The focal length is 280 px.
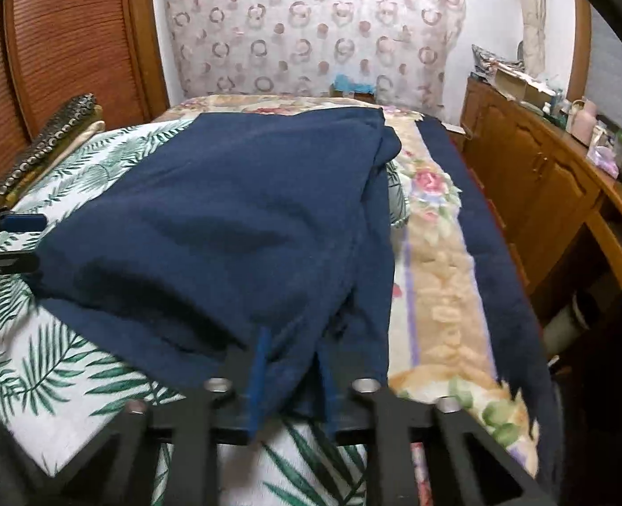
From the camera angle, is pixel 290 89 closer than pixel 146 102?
No

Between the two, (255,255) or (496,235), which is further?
(496,235)

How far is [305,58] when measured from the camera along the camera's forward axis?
1.670 m

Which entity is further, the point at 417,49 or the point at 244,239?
the point at 417,49

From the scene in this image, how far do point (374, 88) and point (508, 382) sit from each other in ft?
6.370

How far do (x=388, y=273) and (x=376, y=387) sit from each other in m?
0.108

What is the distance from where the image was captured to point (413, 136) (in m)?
1.016

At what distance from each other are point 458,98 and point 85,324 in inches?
93.13

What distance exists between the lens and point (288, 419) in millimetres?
135

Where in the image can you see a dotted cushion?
[47,146]

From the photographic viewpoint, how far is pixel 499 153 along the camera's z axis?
4.148ft

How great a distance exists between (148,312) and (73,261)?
6.7 centimetres

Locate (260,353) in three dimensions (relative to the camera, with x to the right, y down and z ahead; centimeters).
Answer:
(-1.7, 3.5, 9.2)

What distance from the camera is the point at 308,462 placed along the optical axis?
0.120m

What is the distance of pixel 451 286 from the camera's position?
0.500m

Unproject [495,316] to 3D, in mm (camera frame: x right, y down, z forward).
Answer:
(368, 119, 450)

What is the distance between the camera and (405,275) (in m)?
0.515

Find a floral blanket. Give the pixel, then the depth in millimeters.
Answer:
(436, 226), 613 millimeters

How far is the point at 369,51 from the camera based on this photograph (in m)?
1.569
